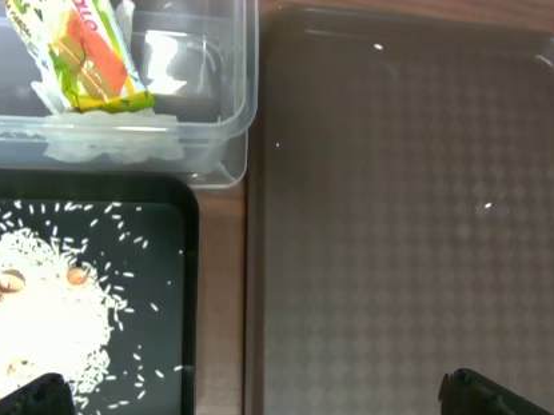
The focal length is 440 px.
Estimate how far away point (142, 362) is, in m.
0.300
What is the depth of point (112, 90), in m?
0.273
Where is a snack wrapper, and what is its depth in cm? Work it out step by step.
Pixel: (68, 28)
Edge pixels: (39, 67), (123, 36)
Span in pixels = sqrt((123 - 39)^2 + (67 - 36)^2) = 90 px
Physical span: about 5.6 cm
Distance from the camera = focal length * physical span / span in pixels = 440 * 5.6 / 90 = 27.4 cm
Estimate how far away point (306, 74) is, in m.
0.353
